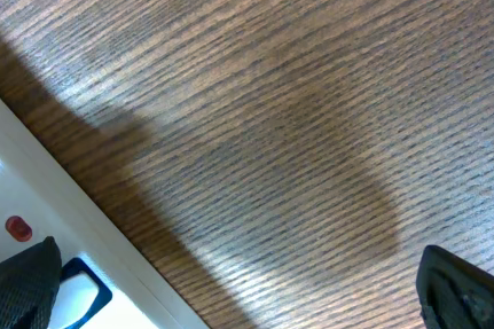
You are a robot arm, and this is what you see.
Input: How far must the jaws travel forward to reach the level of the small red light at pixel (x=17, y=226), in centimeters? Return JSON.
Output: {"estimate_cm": 0.6}
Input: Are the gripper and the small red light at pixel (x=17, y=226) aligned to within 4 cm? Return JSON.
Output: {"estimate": false}
